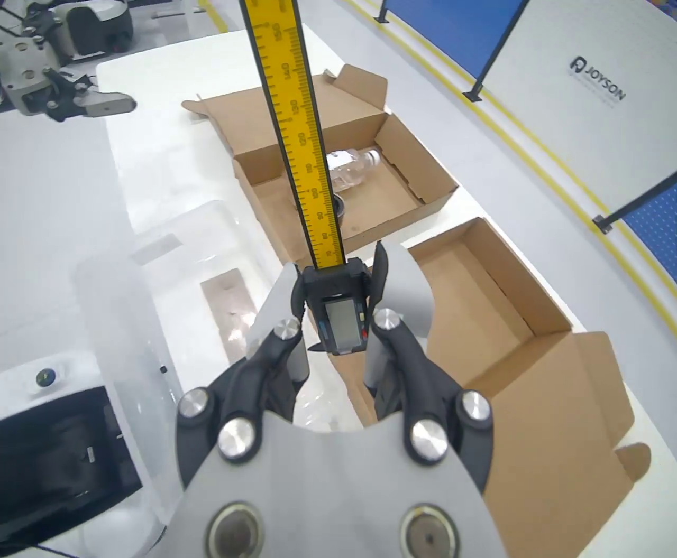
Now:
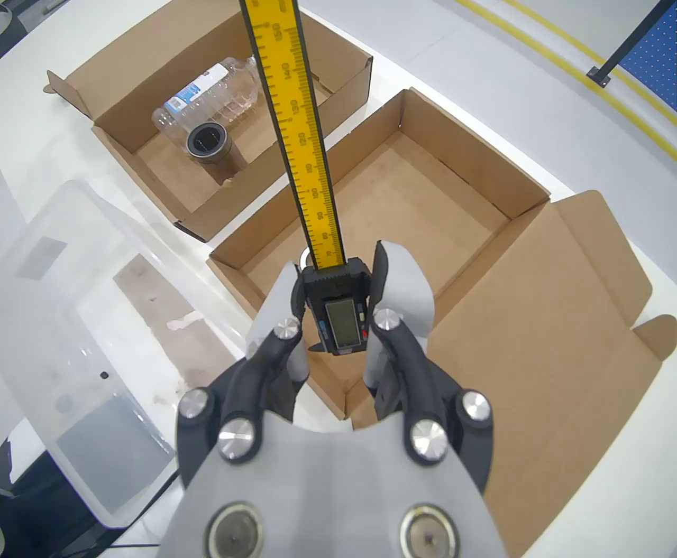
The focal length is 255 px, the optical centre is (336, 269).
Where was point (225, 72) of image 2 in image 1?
[349, 160]
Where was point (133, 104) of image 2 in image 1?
[267, 154]
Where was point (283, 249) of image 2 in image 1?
hidden
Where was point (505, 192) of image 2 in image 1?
[536, 314]
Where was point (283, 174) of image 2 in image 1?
[365, 245]
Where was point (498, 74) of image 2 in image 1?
[517, 200]
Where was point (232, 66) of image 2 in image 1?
[354, 156]
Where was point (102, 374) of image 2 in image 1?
[162, 368]
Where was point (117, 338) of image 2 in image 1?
[187, 338]
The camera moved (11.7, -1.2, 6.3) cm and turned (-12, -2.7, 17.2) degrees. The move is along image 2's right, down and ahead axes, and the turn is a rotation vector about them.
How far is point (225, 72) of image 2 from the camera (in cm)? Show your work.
In image 1: (349, 160)
Lens distortion: too large to triangulate
Depth ≈ 31.6 cm
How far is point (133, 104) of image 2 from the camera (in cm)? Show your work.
In image 1: (267, 154)
Lens distortion: too large to triangulate
Depth ≈ 33.0 cm
